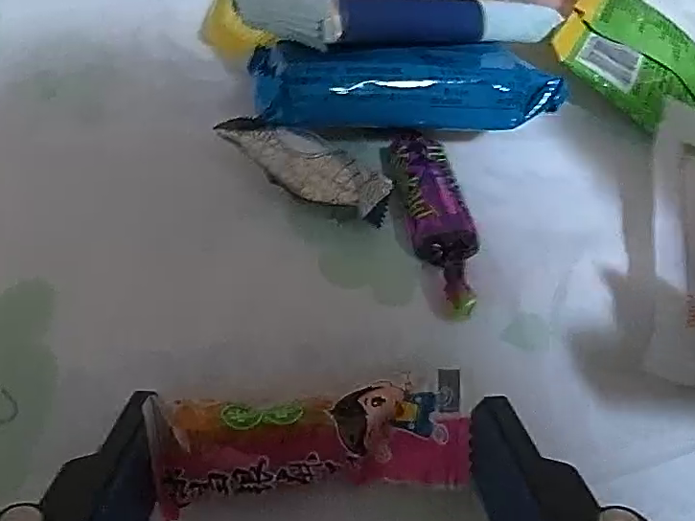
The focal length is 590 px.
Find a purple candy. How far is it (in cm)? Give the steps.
Position in the image: (434, 199)
Opposite edges: (405, 236), (469, 209)
Apparent span = sqrt((469 - 405)^2 + (236 - 209)^2) = 69 px
Physical span: about 1.9 cm
Distance = focal length * physical span / apparent span = 590 * 1.9 / 69 = 16.2 cm
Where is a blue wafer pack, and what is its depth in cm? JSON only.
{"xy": [401, 90], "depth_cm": 16.1}
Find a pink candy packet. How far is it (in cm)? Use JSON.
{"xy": [306, 444], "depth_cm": 11.5}
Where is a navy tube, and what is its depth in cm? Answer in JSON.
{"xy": [391, 19], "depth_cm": 16.3}
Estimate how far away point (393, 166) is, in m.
0.174
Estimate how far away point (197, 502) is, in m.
0.114
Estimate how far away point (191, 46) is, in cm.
21.7
